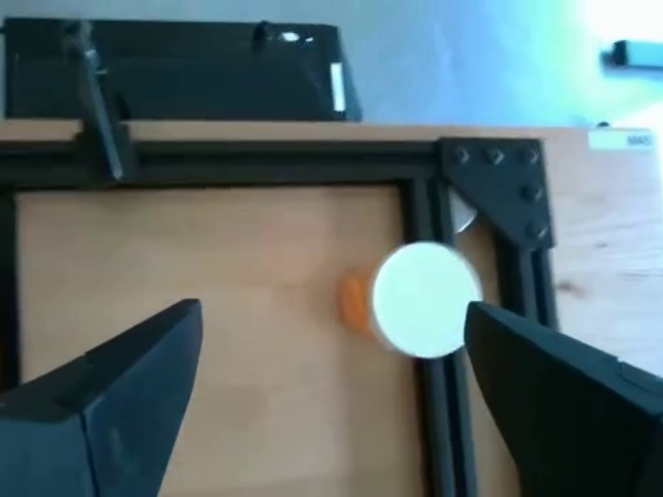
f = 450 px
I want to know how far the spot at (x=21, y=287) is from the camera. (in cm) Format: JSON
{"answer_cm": 19.8}
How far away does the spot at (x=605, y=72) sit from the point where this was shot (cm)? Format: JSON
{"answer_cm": 135.4}
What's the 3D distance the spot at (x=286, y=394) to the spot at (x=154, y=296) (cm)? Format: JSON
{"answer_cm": 8.3}
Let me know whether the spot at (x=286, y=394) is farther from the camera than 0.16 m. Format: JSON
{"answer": true}
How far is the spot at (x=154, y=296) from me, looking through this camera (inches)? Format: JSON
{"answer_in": 8.4}
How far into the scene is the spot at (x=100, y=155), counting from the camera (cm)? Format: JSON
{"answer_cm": 18.6}
